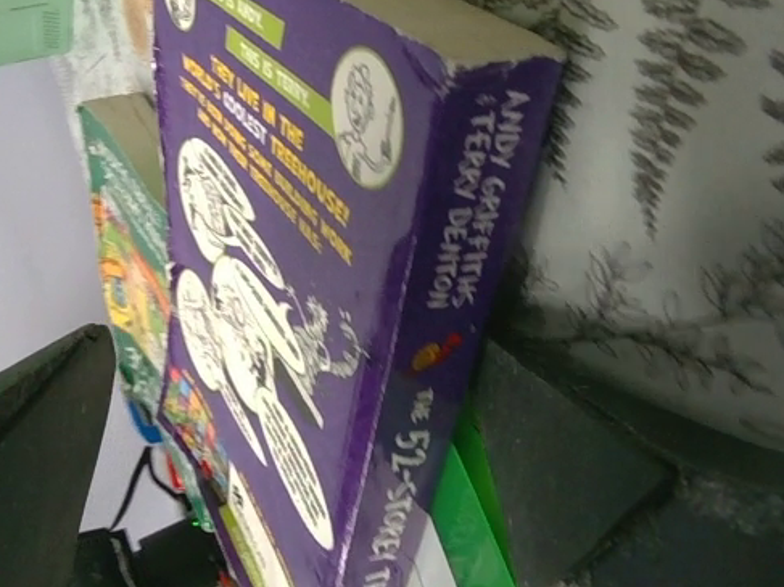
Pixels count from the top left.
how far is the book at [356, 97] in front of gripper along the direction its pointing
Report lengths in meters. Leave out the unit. 0.014
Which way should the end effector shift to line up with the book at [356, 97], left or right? right
